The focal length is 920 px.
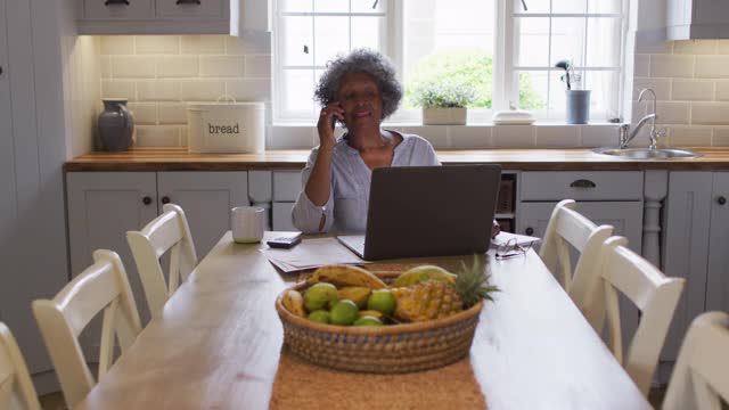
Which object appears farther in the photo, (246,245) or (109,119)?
(109,119)

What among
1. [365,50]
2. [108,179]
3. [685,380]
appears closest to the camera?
[685,380]

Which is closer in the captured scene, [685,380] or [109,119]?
[685,380]

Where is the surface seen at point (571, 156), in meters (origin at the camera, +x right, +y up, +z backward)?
(0.92, 0.22, -4.11)

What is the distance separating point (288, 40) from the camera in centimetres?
463

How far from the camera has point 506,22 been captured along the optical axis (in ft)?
15.2

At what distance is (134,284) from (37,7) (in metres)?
1.21

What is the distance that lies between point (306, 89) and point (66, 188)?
4.45 ft

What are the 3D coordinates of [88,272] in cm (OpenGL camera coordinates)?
(-54, -13, -179)

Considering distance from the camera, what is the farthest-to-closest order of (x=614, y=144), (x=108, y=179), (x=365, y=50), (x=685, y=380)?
(x=614, y=144)
(x=108, y=179)
(x=365, y=50)
(x=685, y=380)

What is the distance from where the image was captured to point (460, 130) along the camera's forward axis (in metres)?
4.52

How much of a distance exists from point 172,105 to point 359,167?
5.60 feet

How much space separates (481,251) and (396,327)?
0.98 meters

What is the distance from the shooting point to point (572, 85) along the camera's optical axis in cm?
469

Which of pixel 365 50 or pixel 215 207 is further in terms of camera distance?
pixel 215 207

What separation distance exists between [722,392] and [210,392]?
2.45 ft

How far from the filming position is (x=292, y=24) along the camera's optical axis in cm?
462

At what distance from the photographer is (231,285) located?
6.86ft

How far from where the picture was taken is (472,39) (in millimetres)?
4688

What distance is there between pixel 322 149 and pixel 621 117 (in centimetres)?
221

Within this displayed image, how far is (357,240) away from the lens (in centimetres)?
253

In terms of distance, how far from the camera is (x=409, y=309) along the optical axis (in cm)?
151

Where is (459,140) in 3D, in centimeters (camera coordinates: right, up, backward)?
(47, 32, -453)
